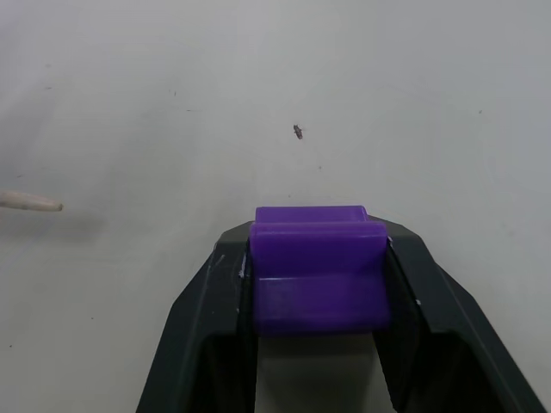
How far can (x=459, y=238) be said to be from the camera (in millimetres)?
105

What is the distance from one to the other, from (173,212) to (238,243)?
0.046m

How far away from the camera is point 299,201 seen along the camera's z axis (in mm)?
113

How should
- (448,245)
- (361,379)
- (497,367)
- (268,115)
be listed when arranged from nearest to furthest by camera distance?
1. (497,367)
2. (361,379)
3. (448,245)
4. (268,115)

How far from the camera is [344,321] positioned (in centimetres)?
6.9

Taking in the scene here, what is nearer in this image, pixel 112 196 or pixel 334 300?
pixel 334 300

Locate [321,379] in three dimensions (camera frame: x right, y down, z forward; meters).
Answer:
(0.011, 0.043, 0.081)

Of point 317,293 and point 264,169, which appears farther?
point 264,169

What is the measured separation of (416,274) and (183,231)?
0.230ft

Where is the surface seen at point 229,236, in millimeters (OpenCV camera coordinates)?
(-10, 7, 76)

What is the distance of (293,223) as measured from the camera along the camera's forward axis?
7.3 centimetres

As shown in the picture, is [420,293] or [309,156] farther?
[309,156]

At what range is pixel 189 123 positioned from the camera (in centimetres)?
13.4

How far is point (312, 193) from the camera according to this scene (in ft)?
0.379

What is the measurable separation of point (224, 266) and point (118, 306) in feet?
0.151

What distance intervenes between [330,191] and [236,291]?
6.3 centimetres

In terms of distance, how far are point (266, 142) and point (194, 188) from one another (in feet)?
0.108

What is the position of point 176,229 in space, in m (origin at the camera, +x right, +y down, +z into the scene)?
(-0.031, 0.008, 0.107)

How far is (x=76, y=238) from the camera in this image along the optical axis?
0.104 meters

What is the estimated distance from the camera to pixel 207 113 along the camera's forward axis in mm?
136

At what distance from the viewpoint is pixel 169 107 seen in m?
0.138

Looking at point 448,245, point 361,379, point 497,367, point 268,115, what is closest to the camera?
point 497,367
